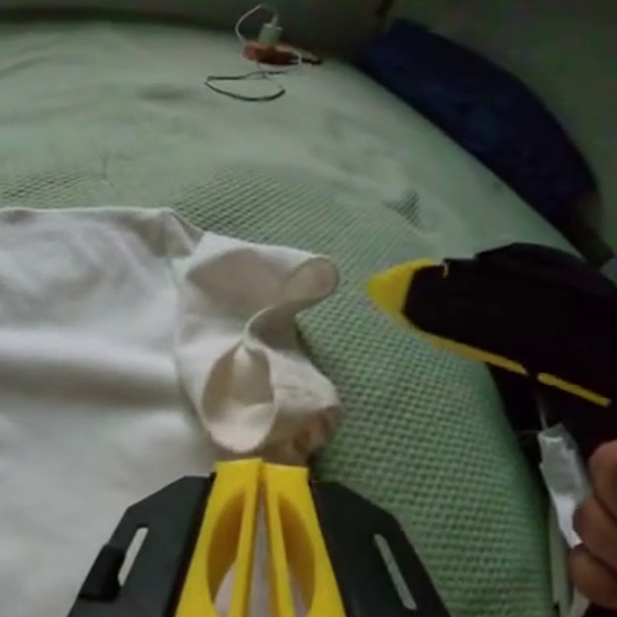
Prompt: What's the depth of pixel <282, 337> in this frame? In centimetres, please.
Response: about 32 cm

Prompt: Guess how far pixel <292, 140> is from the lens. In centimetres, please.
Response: about 67 cm

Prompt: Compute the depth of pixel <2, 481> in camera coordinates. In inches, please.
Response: about 7 in

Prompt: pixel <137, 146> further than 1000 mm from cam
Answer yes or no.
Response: no

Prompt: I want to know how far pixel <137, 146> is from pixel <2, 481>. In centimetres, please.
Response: about 42 cm

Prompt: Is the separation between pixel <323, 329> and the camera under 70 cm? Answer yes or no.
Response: yes

